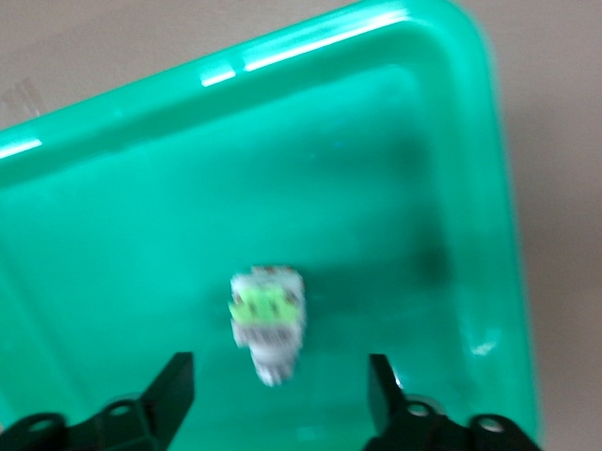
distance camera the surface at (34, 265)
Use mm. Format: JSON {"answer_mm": 231}
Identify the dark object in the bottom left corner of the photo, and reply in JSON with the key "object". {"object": "black gripper finger"}
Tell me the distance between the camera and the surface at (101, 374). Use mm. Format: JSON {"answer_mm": 258}
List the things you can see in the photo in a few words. Green tray, small white-and-lime object, black gripper fingers, beige surface
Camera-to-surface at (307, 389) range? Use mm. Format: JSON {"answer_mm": 242}
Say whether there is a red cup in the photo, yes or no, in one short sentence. No, there is no red cup in the photo.
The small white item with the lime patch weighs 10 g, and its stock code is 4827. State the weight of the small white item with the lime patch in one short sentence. The small white item weighs 10 g.
